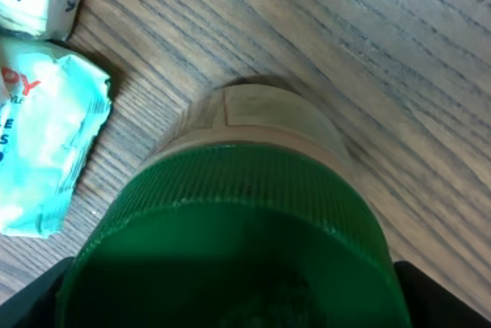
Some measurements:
(1) How far must I push the gripper forward so the fingertips line up with the teal wipes pack near <4, 160>? A rough figure will do.
Solution: 0.06 meters along the approach axis.
(2) Q: in the end effector's frame, how should the end effector translate to align with the green-lidded jar? A rough figure will do.
Solution: 0.00 meters left and 0.02 meters up.
(3) Give the horizontal offset in the image from the fingertips to the teal wipes pack near <4, 160>. A rough figure will do.
Solution: Probably 0.09 meters left.
